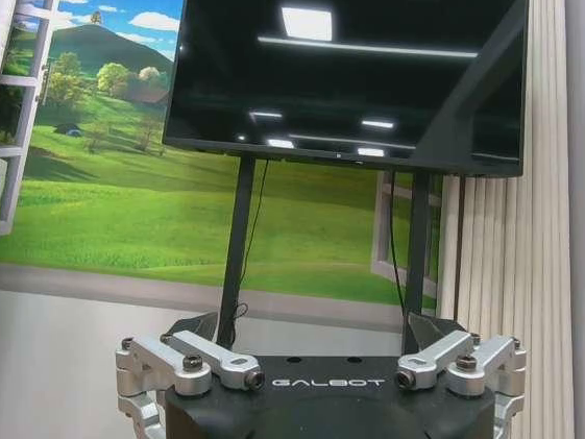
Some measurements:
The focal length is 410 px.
Nearer to camera: the surface at (143, 254), or the surface at (352, 136)?
Answer:
the surface at (352, 136)
Distance of the surface at (122, 274) from the lens? No need to be exact. Don't use digits.
Answer:
one thousand two hundred eighty-eight millimetres
Which is at a greater distance from the camera, the surface at (292, 22) or the surface at (116, 62)?
Answer:
the surface at (116, 62)
Distance of the surface at (116, 62) relative to the surface at (547, 355)? No need to be exact. Don't use digits.
Answer:
one thousand six hundred seventeen millimetres
So how far away from us is the surface at (338, 47) in this picture? No need to be exact. Don't use digits.
Answer:
one thousand one hundred twenty-five millimetres
How much distance separates the camera from the surface at (547, 355)? No need to be exact. Don't use digits.
Answer:
one thousand ninety millimetres
Could you tell me how far apart the surface at (122, 274) and the surface at (143, 254) really are? No need to be exact. Don't use digits.
Answer:
eighty-nine millimetres
